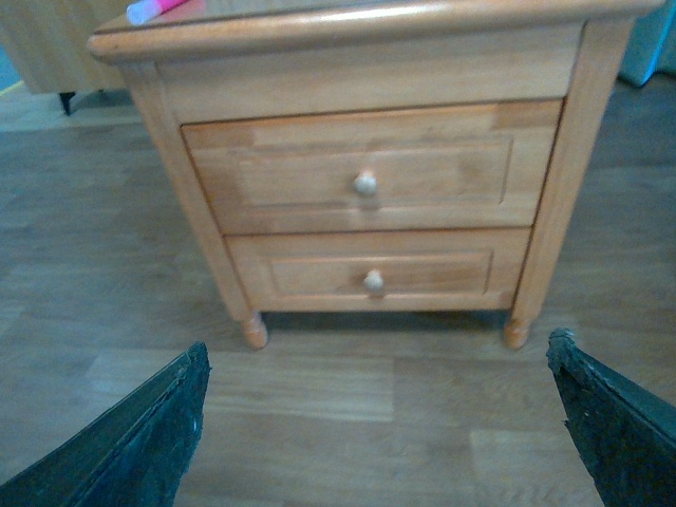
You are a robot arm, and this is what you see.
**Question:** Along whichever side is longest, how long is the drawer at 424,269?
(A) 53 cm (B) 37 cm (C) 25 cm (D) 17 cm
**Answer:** B

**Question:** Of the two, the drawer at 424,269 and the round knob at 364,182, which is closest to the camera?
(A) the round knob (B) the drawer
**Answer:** A

